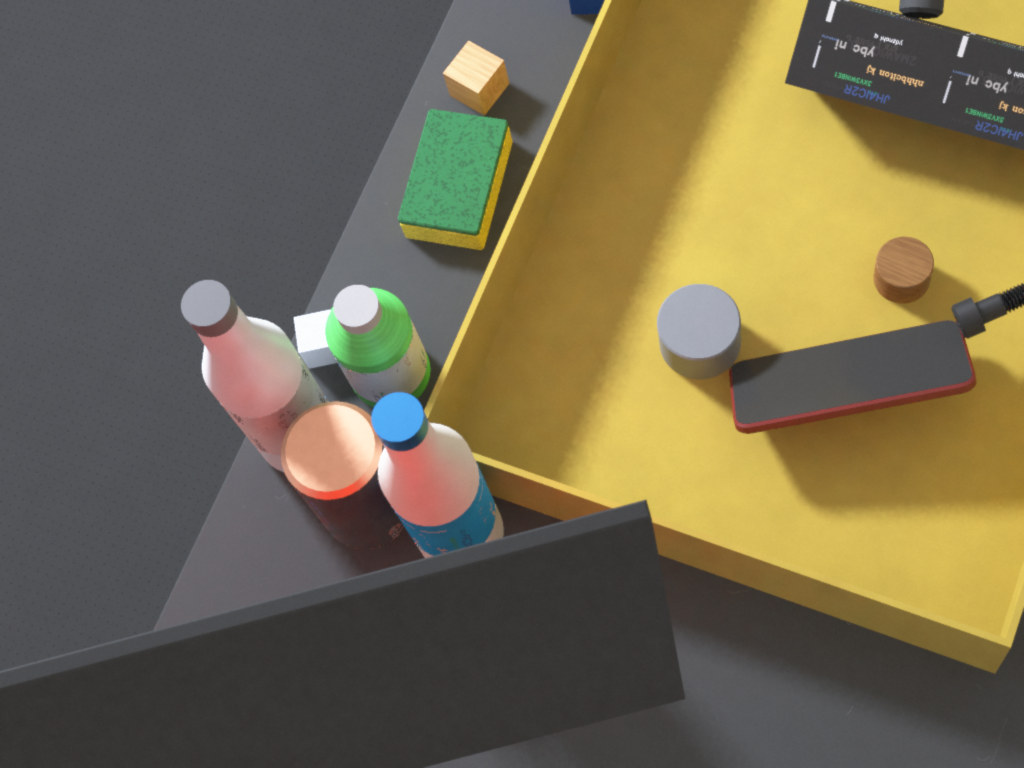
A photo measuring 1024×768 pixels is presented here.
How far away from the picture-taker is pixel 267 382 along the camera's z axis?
1104 mm

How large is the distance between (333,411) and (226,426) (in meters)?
1.092

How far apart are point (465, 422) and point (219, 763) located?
40.2 cm

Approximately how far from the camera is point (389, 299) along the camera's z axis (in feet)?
3.866

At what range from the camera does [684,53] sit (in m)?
1.320

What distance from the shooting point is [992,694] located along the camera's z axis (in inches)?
44.22

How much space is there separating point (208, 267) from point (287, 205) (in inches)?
5.15

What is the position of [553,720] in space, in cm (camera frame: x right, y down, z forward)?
(2.3, 18.8, 98.0)

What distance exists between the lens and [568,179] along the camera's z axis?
1.294 m

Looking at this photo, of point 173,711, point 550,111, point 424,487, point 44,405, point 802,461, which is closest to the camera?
point 173,711

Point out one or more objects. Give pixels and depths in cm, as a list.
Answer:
- phone (850, 377): 116.8 cm

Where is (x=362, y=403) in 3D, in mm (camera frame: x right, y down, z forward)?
(-107, 14, 1253)

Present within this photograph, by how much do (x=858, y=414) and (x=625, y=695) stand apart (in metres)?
0.330

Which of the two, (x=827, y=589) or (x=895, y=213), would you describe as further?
(x=895, y=213)

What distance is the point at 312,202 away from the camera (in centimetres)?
228.5

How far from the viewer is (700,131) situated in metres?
1.294

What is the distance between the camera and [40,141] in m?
2.374

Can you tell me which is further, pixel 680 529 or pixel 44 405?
pixel 44 405
